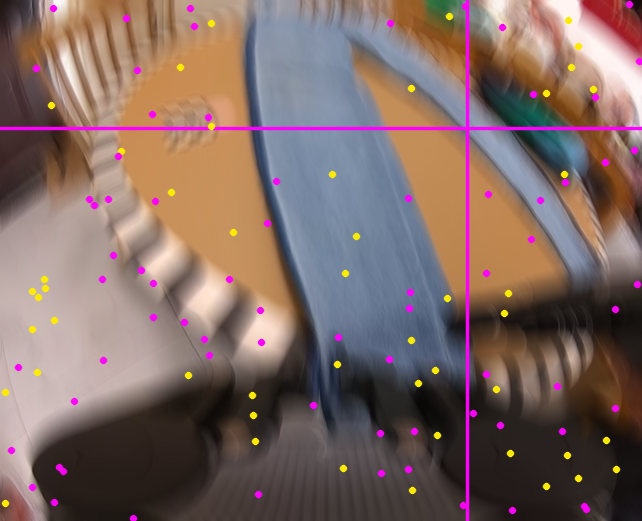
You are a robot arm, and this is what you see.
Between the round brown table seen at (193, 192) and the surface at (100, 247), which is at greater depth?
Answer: The surface at (100, 247).
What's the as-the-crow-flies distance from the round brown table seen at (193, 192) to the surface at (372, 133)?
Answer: ~191 millimeters.
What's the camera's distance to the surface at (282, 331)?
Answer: ~172 millimeters.
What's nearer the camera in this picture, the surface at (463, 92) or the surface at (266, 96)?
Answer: The surface at (266, 96).
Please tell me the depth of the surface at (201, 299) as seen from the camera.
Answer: ~171 millimeters.
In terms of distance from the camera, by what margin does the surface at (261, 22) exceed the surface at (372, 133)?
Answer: ~118 millimeters.
